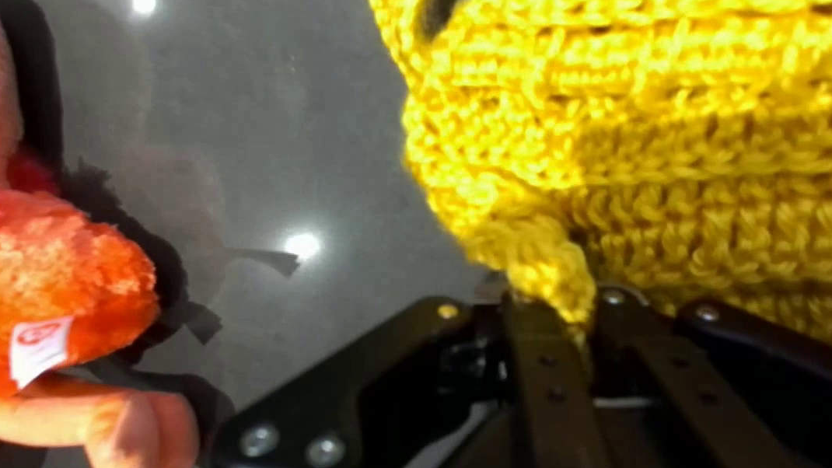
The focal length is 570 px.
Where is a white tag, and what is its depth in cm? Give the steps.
Pixel: (40, 349)
Opposite edges: (9, 358), (66, 349)
Span in pixels = sqrt((66 - 9)^2 + (358 - 349)^2) = 58 px
True span ≈ 1.9 cm
Depth = focal length * true span / span in pixels = 570 * 1.9 / 58 = 18.7 cm
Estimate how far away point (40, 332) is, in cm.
19.0
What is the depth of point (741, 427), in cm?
8.1
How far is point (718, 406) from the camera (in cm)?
8.7
